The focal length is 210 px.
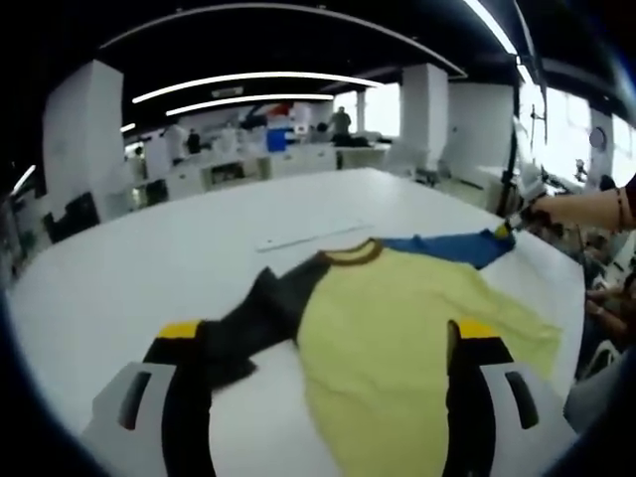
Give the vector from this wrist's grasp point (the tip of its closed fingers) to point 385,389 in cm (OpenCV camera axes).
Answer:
(6.2, 10.7, 4.1)

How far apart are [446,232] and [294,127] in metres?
5.533

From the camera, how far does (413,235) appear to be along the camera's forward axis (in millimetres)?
459

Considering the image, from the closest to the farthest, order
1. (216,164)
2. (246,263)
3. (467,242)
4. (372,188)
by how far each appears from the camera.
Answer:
(246,263) → (467,242) → (372,188) → (216,164)

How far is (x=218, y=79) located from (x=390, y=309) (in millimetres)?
5112

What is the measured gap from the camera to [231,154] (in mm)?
1962

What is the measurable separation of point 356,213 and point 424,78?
443.1cm

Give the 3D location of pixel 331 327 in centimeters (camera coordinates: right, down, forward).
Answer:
(0.7, 11.3, 23.8)

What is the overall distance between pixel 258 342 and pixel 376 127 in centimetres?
593.2

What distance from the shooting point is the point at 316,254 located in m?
0.383

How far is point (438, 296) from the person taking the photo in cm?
27.6

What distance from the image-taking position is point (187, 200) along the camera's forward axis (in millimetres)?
760

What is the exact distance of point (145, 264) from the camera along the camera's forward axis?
0.348 meters

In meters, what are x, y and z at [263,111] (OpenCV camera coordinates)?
(-1.790, -3.508, 5.196)

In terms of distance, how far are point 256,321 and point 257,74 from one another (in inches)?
197.35

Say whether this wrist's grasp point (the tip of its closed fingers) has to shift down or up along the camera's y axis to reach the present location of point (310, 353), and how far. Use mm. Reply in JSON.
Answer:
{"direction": "down", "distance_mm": 78}

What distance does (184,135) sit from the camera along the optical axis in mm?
3158

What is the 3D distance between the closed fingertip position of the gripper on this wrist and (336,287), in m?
0.185

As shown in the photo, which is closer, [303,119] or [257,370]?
[257,370]

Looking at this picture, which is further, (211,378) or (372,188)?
(372,188)

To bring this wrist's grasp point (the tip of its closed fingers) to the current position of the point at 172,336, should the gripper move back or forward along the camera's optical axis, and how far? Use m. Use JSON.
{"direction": "back", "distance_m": 0.053}

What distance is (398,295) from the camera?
28.5 centimetres

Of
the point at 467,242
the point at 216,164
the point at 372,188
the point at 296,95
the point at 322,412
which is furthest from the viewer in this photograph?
the point at 296,95

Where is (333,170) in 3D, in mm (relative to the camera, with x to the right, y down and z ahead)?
(90, -758, 2469)

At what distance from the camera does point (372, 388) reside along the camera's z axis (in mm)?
168

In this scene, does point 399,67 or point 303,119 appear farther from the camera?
point 303,119

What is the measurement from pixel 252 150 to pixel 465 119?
4.476m
